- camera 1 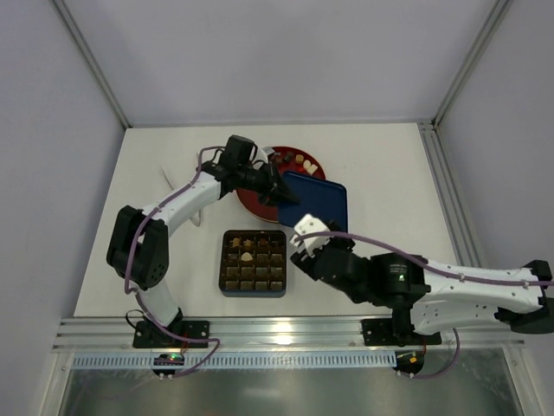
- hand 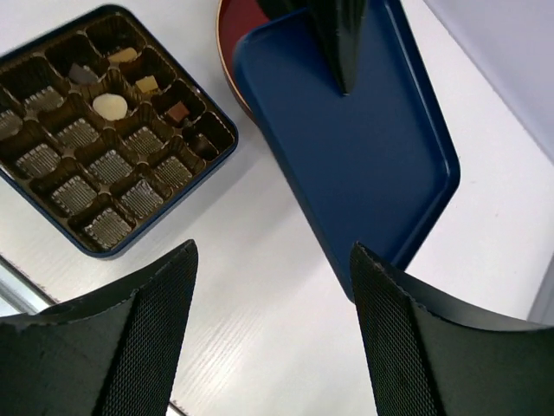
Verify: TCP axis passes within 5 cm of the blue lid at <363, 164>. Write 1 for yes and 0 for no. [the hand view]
0

